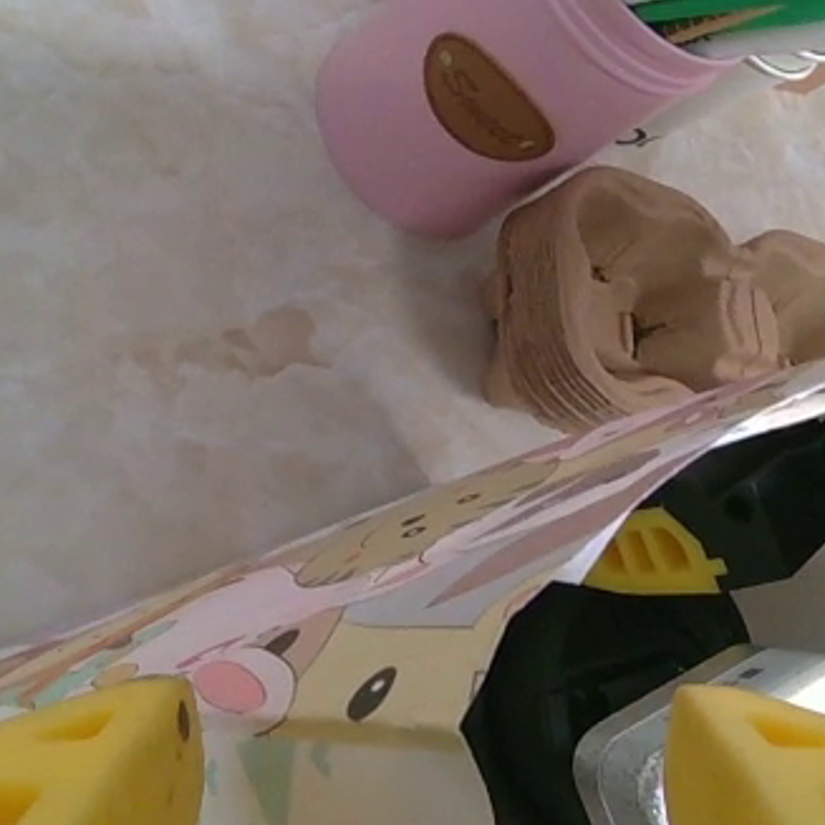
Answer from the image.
In this image, how far are the gripper's fingertips from the pink cylindrical holder located at (503, 66)?
[A] 28.9 cm [B] 53.2 cm [C] 15.7 cm
[A]
